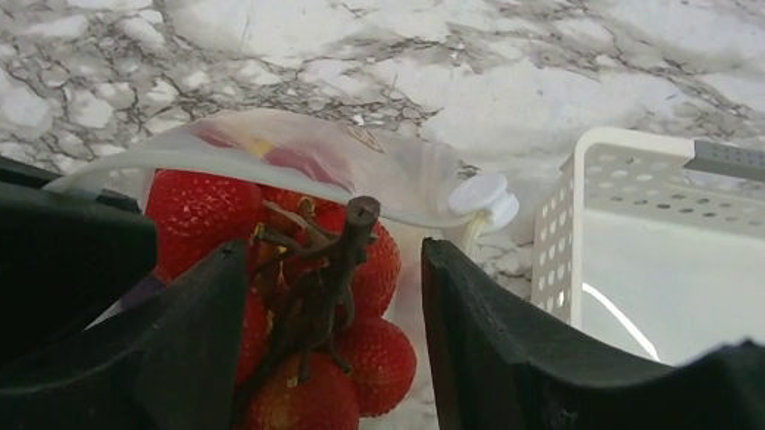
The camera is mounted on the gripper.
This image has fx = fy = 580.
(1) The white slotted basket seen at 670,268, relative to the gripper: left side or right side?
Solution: Right.
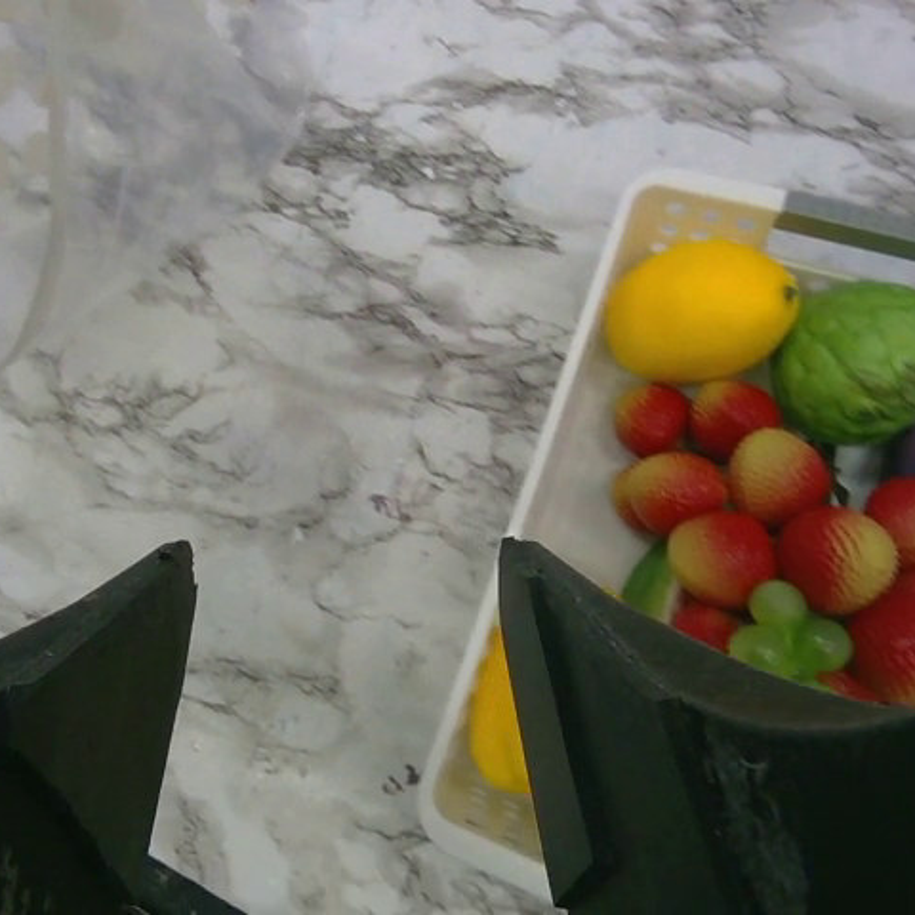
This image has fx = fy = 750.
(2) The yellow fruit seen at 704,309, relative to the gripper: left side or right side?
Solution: Right.
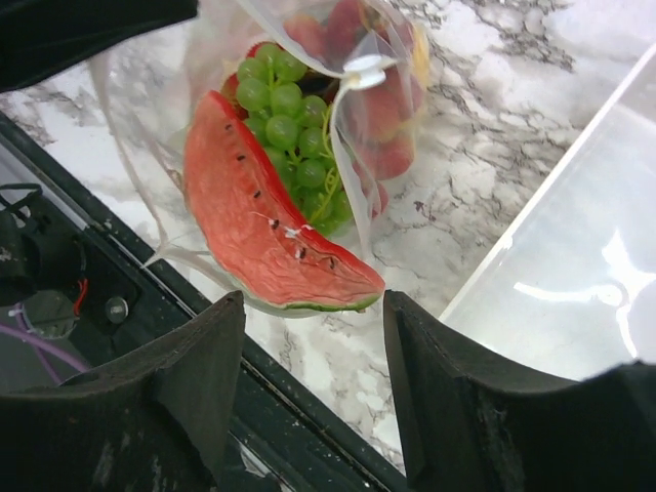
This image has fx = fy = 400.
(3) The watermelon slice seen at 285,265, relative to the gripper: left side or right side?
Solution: Left.
